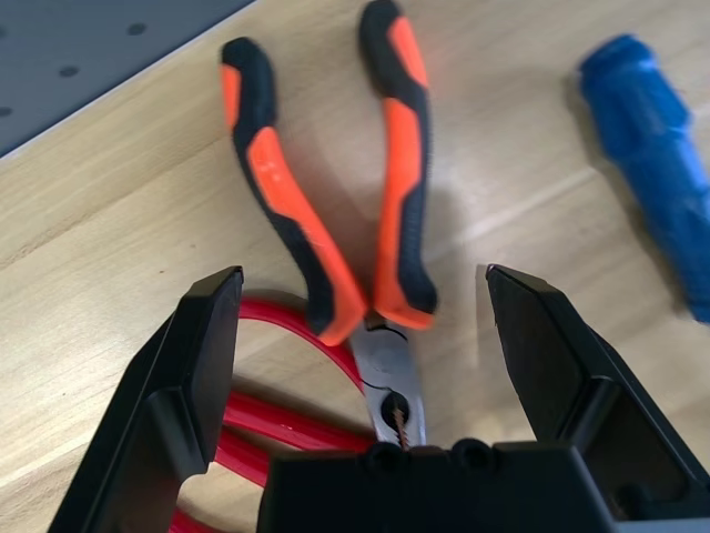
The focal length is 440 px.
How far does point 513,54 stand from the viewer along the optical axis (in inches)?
5.04

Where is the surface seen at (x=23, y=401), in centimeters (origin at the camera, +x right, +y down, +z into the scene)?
(-12.1, 4.8, 15.9)

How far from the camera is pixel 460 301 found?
5.42 inches

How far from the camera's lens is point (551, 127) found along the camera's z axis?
0.425ft

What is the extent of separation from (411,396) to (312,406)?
0.112ft

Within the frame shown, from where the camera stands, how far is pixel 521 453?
0.063 m

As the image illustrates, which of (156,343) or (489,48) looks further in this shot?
(489,48)

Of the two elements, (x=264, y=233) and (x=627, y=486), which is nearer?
(x=627, y=486)

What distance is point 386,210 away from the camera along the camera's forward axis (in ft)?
0.432

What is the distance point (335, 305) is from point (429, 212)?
0.041 m

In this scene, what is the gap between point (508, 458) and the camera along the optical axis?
6.2cm

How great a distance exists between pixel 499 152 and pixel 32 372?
0.584 ft

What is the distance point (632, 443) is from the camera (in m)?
0.075

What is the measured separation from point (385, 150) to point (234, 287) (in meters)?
0.061

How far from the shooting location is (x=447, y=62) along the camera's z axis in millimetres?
131

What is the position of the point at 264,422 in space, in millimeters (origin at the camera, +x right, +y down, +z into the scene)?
(-29, 50, 143)
